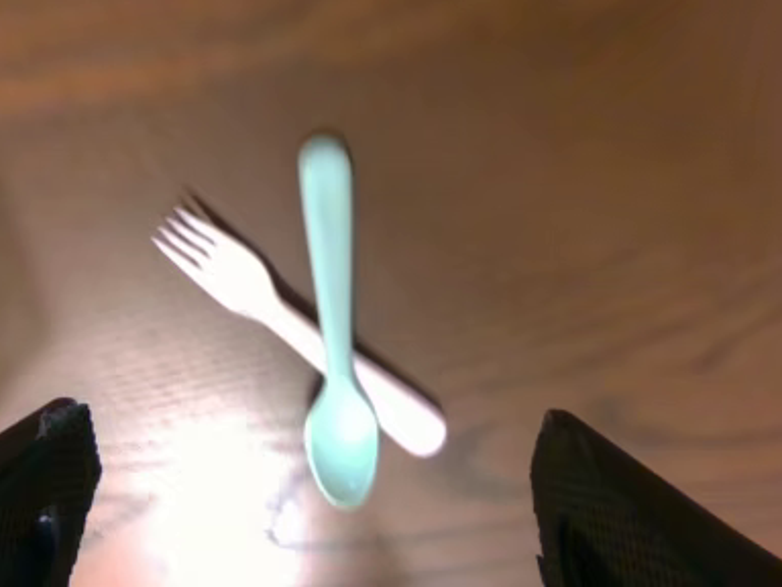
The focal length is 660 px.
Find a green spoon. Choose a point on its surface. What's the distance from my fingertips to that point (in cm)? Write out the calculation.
Where the fingertips would meet: at (304, 460), depth ≈ 9.5 cm
Green spoon: at (341, 435), depth ≈ 30.7 cm
Forward = object depth - fingertip depth = 30.7 - 9.5 = 21.2 cm
Right of the fingertips ≈ 1.7 cm
Down from the fingertips ≈ 6.6 cm
Total distance = √(forward² + right² + down²) = √(21.2² + 1.7² + 6.6²) = 22.3 cm
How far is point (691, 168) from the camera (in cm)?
29.2
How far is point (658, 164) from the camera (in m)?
0.291
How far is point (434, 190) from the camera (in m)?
0.289
